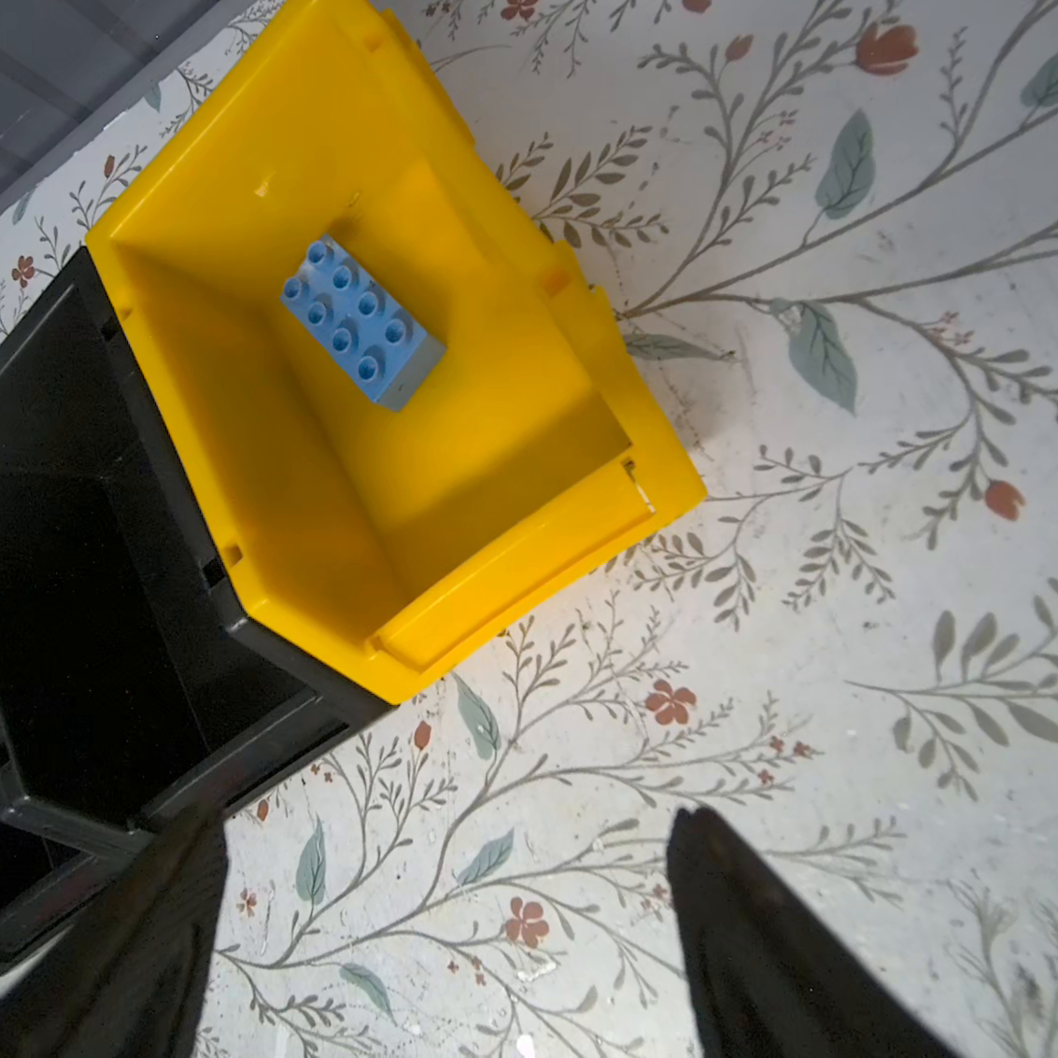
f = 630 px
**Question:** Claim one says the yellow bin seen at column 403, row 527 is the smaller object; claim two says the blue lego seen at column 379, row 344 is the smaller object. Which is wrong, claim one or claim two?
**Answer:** claim one

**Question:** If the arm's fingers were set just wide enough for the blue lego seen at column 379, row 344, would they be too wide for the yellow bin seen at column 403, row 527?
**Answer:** no

